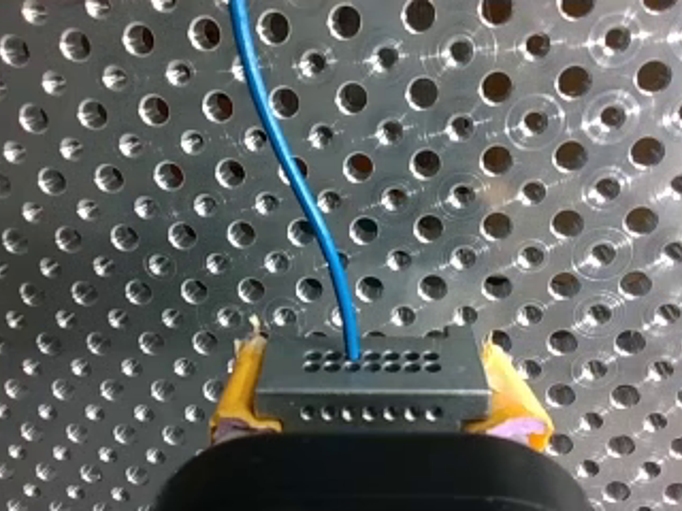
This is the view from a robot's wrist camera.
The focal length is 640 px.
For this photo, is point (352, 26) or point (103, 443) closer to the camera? Point (352, 26).
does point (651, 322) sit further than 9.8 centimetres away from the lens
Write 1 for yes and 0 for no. 1
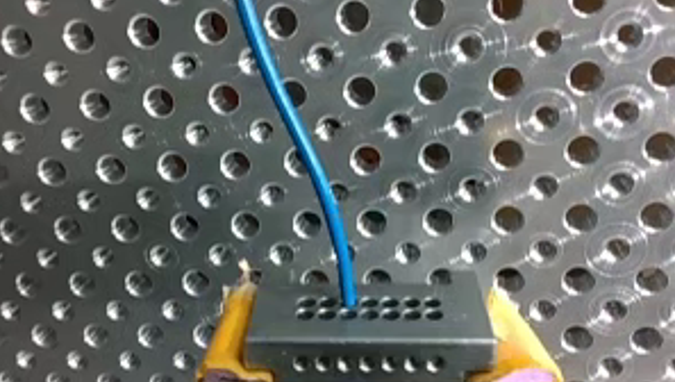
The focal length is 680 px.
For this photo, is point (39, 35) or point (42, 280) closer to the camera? Point (39, 35).
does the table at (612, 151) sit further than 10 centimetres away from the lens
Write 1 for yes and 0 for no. 1
